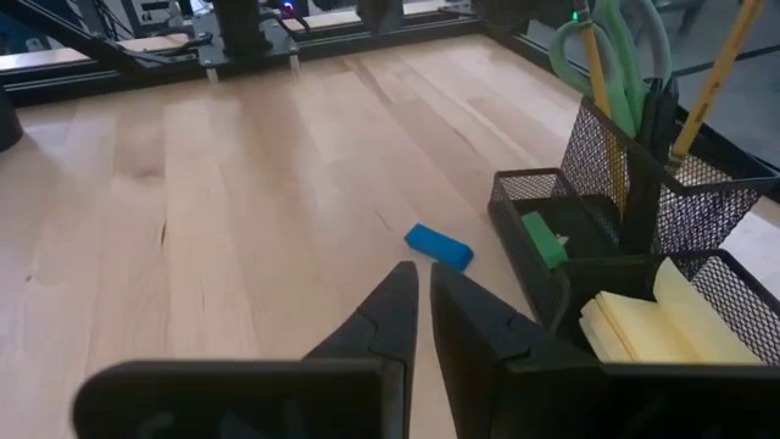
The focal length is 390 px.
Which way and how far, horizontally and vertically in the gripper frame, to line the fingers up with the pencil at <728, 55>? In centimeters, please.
It's 16.1 centimeters right and 6.4 centimeters up.

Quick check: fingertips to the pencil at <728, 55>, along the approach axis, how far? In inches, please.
The pencil at <728, 55> is 4.7 inches ahead.

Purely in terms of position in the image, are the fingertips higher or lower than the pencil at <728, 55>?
The fingertips are lower in the image.

